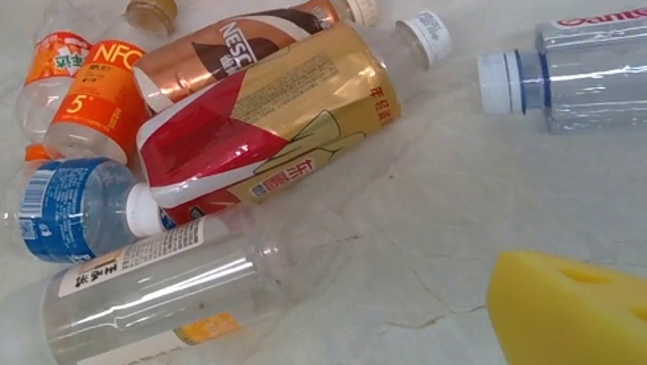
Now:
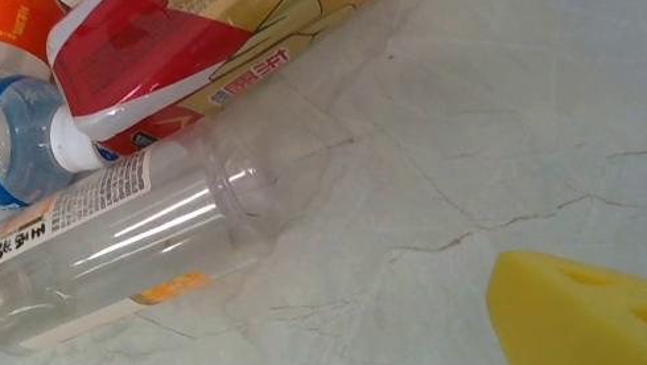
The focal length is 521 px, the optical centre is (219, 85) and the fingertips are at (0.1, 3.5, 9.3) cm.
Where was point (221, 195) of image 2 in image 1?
[256, 258]
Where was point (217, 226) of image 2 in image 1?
[252, 282]
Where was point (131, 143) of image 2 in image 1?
[188, 215]
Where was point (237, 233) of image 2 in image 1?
[262, 296]
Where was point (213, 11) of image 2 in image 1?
[262, 123]
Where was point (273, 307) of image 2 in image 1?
out of view
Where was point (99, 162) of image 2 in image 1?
[160, 228]
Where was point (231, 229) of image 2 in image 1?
[258, 292]
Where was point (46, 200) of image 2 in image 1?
[118, 249]
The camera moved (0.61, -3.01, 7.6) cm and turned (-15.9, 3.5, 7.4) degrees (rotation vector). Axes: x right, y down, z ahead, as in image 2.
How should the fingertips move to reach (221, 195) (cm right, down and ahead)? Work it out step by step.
In image 1: (256, 258)
Lens distortion: small
With the camera's turn undone = (256, 258) rotated by (15.9, -3.5, -7.4) degrees = (235, 104)
Parallax in y = 104 − 195 = -91 px
Pixels from centre = 104 − 85 = 19 px
Depth = (focal length × move down − pixels from centre × move ahead) / parallax = (521 × (-3.01) − 19 × 7.6) / (-91) = (-1568.21 − 144.4) / (-91) = -1712.61 / (-91) = 18.8 cm
Right of the camera = (x − centre x) × depth / focal length = (221 − 219) × 18.8 / 521 = 0.1 cm
Down from the camera = (y − centre y) × depth / focal length = (195 − 85) × 18.8 / 521 = 4.0 cm
From the fingertips = (right, down, depth) − fingertips = (0.1, 4.0, 18.8) − (0.1, 3.5, 9.3) = (0.0, 0.5, 9.5) cm
Between the fingers? no
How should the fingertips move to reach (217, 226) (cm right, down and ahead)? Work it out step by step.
In image 1: (252, 282)
Lens distortion: small
With the camera's turn undone = (252, 282) rotated by (15.9, -3.5, -7.4) degrees = (233, 125)
Parallax in y = 125 − 226 = -101 px
Pixels from centre = 125 − 85 = 40 px
Depth = (focal length × move down − pixels from centre × move ahead) / parallax = (521 × (-3.01) − 40 × 7.6) / (-101) = (-1568.21 − 304) / (-101) = -1872.21 / (-101) = 18.5 cm
Right of the camera = (x − centre x) × depth / focal length = (217 − 219) × 18.5 / 521 = -0.1 cm
Down from the camera = (y − centre y) × depth / focal length = (226 − 85) × 18.5 / 521 = 5.0 cm
From the fingertips = (right, down, depth) − fingertips = (-0.1, 5.0, 18.5) − (0.1, 3.5, 9.3) = (-0.2, 1.5, 9.2) cm
Between the fingers? no
